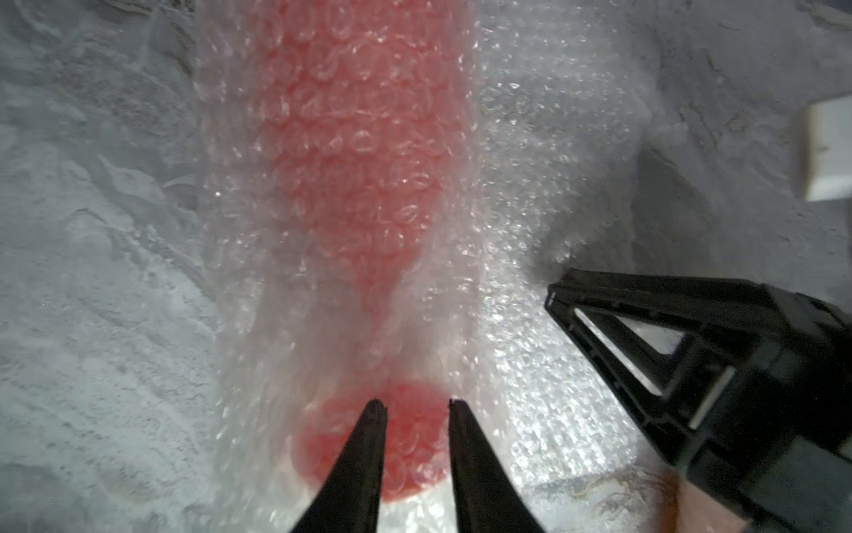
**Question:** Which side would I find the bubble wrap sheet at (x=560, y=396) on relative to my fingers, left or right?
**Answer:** Right, that's it.

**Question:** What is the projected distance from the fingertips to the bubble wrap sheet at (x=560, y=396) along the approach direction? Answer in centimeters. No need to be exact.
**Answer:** 7cm along the approach axis.

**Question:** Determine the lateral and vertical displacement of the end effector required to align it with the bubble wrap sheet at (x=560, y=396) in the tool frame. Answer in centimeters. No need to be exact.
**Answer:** The gripper should go 9cm right and 7cm down.

